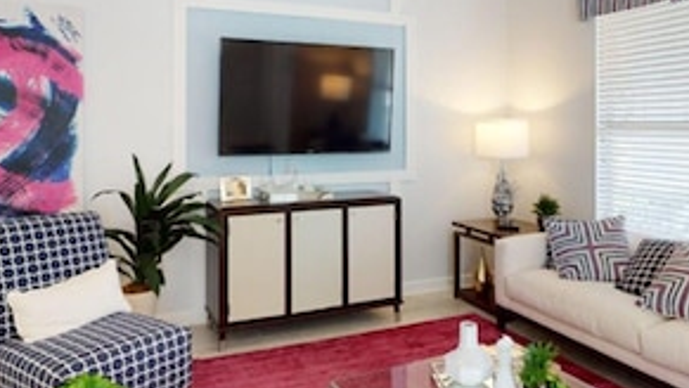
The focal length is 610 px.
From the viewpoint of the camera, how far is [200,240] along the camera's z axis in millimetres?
4140

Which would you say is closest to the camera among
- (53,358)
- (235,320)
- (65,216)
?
(53,358)

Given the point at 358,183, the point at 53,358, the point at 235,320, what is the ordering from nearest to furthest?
the point at 53,358 → the point at 235,320 → the point at 358,183

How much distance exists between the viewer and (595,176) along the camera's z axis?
14.0ft

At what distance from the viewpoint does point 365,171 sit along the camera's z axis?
183 inches

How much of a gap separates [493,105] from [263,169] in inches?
81.5

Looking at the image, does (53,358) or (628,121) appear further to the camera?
(628,121)

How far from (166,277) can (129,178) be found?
0.71 meters

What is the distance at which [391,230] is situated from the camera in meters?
4.24

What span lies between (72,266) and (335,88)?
2.11 meters

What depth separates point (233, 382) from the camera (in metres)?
3.24

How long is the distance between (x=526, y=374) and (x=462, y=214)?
10.0 feet

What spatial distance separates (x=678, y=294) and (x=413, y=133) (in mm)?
2376

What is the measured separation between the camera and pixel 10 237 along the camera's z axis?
292 centimetres

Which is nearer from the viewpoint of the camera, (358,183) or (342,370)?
(342,370)

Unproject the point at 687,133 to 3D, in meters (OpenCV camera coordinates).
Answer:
(2.07, -0.37, 3.64)

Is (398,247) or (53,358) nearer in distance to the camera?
(53,358)

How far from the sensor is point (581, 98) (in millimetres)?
4367

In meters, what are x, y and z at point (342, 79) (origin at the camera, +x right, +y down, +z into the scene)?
(-0.02, -0.83, 4.32)

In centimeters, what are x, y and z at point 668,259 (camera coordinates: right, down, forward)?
(167, 33, 313)

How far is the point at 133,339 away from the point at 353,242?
5.84ft

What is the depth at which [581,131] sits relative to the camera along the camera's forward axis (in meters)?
4.39

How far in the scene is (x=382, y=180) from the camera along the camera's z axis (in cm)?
472
